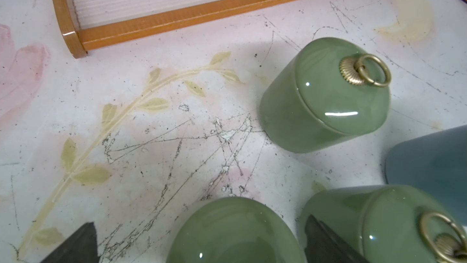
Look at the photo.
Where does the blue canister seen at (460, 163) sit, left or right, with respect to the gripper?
right
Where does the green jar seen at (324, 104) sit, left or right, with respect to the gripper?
right
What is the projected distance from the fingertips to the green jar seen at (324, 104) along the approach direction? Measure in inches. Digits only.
2.8
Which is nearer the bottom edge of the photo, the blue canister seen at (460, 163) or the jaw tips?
the jaw tips
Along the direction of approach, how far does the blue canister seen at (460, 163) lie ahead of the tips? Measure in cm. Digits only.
6.7
